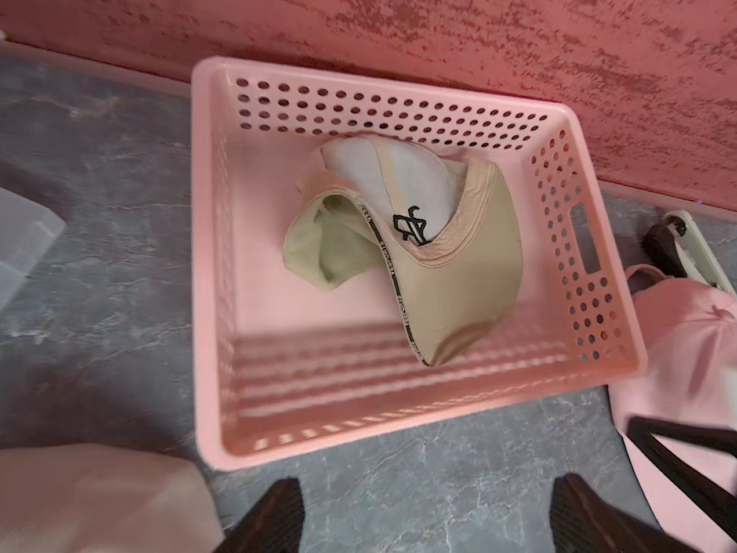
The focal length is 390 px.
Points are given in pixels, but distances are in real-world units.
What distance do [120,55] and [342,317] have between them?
11.40 inches

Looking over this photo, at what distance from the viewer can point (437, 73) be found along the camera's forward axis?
0.359m

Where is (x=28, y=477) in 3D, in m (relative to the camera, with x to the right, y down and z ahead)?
(-0.161, 0.091, 0.218)

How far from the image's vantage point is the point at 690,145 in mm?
421

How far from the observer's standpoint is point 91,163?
0.338 m

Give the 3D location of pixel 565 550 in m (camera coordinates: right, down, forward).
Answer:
(0.045, 0.058, 0.083)

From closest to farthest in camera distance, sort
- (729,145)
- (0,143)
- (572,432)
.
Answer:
(0,143), (572,432), (729,145)

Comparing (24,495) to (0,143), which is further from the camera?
(0,143)

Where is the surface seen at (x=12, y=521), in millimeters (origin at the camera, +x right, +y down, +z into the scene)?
(-149, 98, 193)

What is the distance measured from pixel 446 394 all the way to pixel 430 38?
11.32 inches

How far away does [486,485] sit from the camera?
0.328 meters

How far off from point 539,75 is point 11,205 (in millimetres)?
418

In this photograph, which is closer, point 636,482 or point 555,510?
point 555,510

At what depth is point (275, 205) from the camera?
356 millimetres

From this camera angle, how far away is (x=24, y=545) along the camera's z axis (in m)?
0.187

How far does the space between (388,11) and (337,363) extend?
26.7 centimetres

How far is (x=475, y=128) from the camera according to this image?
1.241ft

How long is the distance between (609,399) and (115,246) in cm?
46.4

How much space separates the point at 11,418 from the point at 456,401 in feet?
0.934

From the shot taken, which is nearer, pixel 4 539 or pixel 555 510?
pixel 555 510

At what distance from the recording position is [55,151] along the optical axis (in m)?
0.335

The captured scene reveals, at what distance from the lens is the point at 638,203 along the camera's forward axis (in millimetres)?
470

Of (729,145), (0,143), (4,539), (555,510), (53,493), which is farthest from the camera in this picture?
(729,145)
